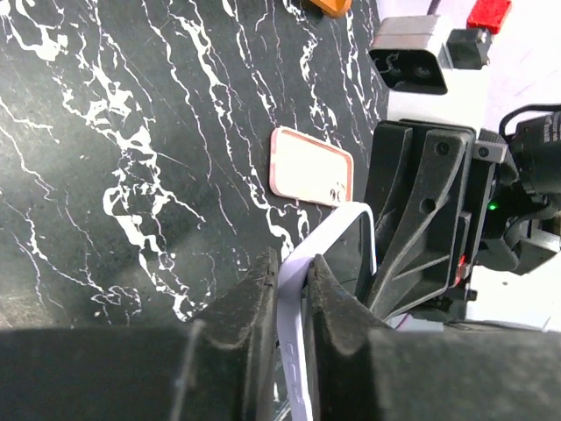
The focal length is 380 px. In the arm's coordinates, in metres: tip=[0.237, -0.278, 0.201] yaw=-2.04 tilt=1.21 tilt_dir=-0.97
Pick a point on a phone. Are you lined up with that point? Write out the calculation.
Phone: pixel (311, 167)
Going straight down, the gripper lands at: (88, 253)
Error right in the picture ≈ 0.247 m
Error up in the picture ≈ 0.101 m
Picture right, in the arm's axes = (cos(yaw), sin(yaw)) = (cos(-2.04), sin(-2.04)) = (-0.452, -0.892)
Picture up, in the arm's axes = (-sin(yaw), cos(yaw)) = (0.892, -0.452)
Move = error right · picture right + error up · picture up = 0.247 · (-0.452, -0.892) + 0.101 · (0.892, -0.452) = (-0.022, -0.266) m
New position = tip + move = (0.237, -0.278) + (-0.022, -0.266) = (0.215, -0.544) m
Distance to move = √((-0.022)² + (-0.266)²) = 0.267 m
Lined up (within 0.02 m)? 0.267 ≥ 0.02, so no
